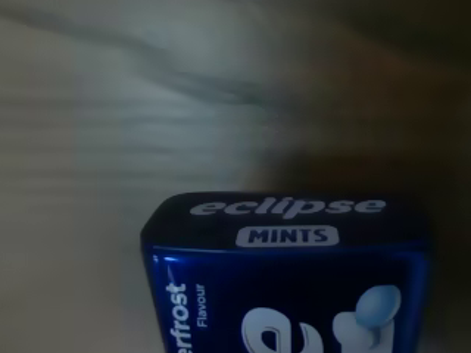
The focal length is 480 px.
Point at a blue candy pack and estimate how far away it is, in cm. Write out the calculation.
Location: (287, 274)
Opposite edges: (167, 350), (414, 350)
Apparent size = 414 - 167 = 247 px
True size: about 3.3 cm
Depth = focal length * true size / apparent size = 480 * 3.3 / 247 = 6.4 cm
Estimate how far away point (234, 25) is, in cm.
10.0
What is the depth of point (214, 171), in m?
0.111
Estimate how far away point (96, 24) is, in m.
0.102
